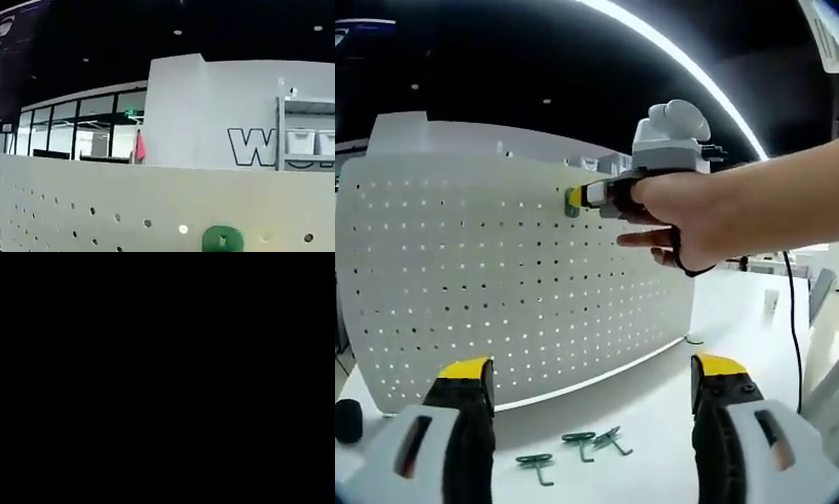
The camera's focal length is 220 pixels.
Is the green hook near <222, 240> located more distant from the camera compared to the point at <103, 227>?
(A) Yes (B) No
Answer: B
Determine whether the point at <141, 157> is located at a distance greater than 200 inches from the camera.
(A) No (B) Yes
Answer: A
Looking at this photo, what's the depth of the point at <211, 186>?
(A) 2.3 inches (B) 9.6 inches (C) 4.7 inches (D) 1.1 inches
Answer: C
Does the point at <278, 71> lie beyond 54 inches of the camera?
(A) Yes (B) No
Answer: A
